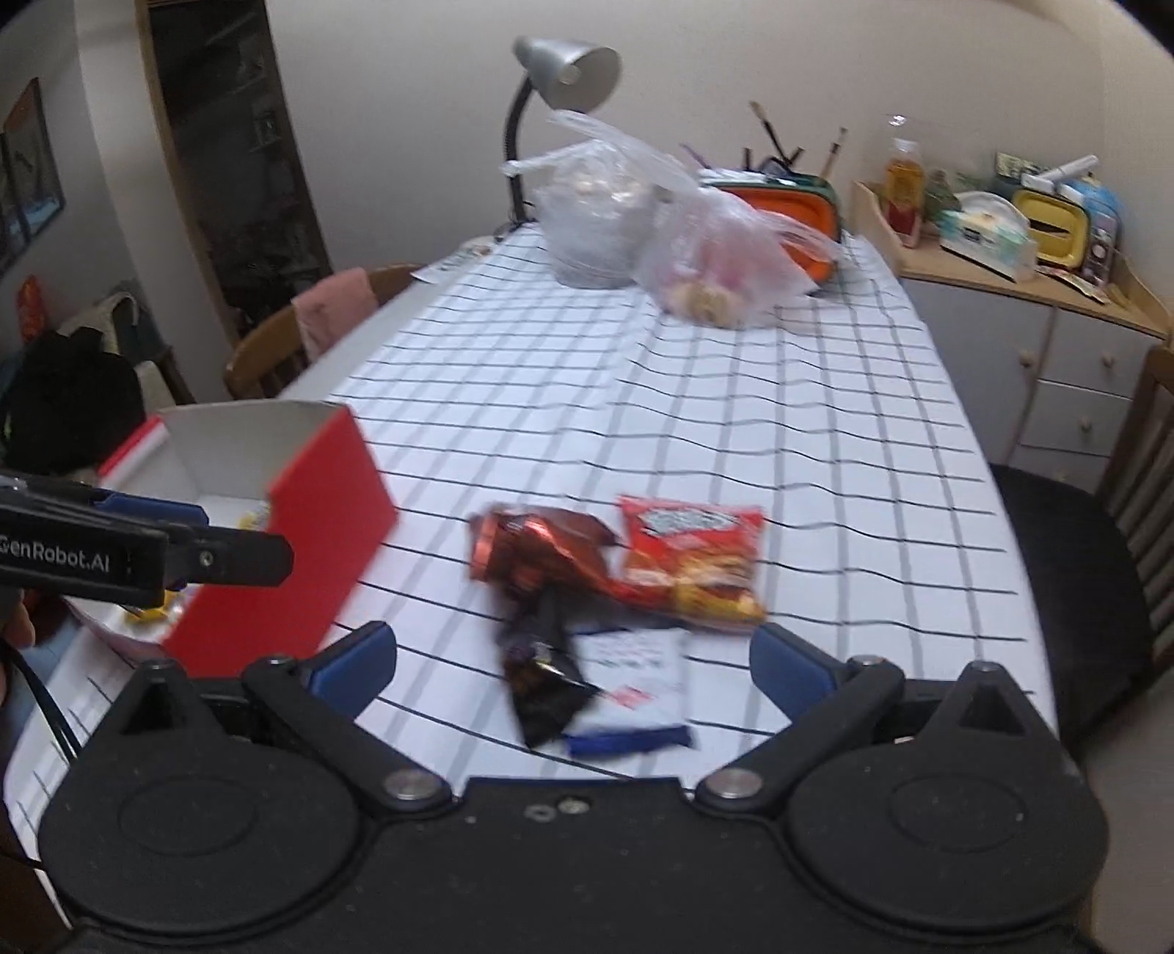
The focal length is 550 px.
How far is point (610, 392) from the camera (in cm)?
49.9
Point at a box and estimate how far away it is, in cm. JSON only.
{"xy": [299, 459], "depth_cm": 30.8}
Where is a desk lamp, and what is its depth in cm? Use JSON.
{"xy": [572, 74], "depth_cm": 61.9}
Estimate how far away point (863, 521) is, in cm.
34.6
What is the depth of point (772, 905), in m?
0.038
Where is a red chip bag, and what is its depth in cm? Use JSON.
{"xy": [690, 558], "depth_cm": 31.1}
